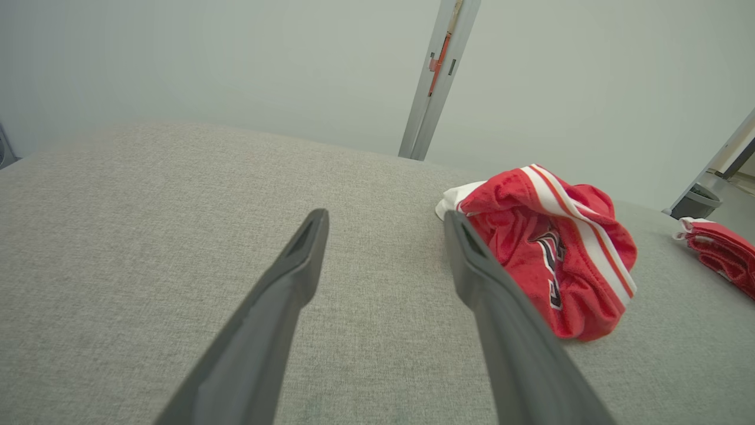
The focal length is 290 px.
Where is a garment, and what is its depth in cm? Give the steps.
Location: (559, 242)
Endpoints: (494, 176), (625, 309)
Size in the image = √((625 − 494)² + (309 − 176)²) = 187 px
Real size ≈ 13.3 cm
Depth = focal length × real size / size in the image = 290 × 13.3 / 187 = 20.6 cm
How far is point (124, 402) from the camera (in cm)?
14.0
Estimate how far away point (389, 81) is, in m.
0.668
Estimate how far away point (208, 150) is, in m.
0.348
